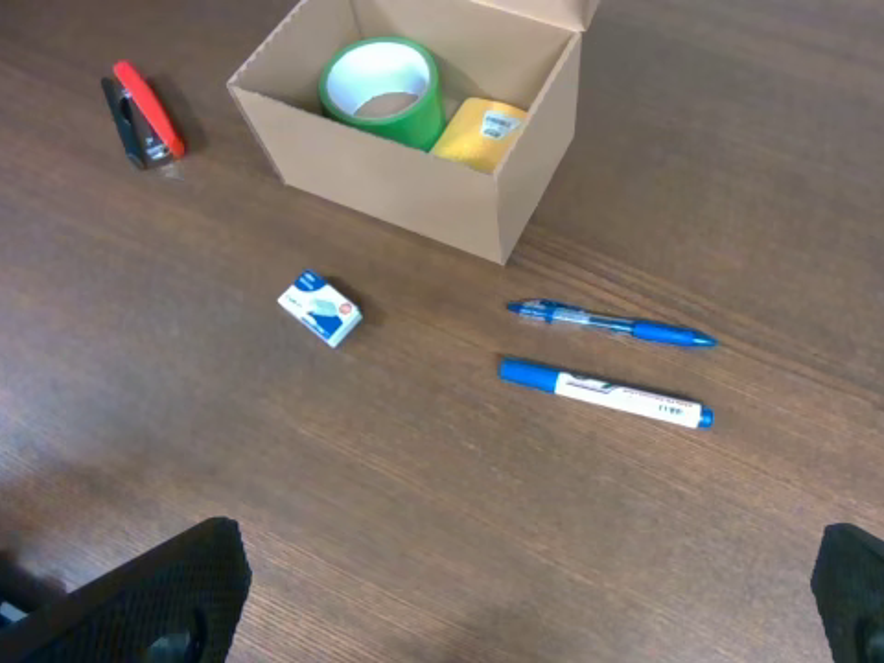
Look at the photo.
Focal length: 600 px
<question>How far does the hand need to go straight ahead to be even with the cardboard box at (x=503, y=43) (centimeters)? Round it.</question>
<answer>40 cm</answer>
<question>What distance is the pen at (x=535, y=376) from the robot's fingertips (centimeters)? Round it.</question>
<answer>30 cm</answer>
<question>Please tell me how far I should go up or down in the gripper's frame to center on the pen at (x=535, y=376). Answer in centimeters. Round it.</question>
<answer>Down by 12 cm</answer>
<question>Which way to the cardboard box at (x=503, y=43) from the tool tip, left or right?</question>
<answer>Left</answer>
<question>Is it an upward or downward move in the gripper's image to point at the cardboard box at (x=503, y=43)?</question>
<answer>Up</answer>
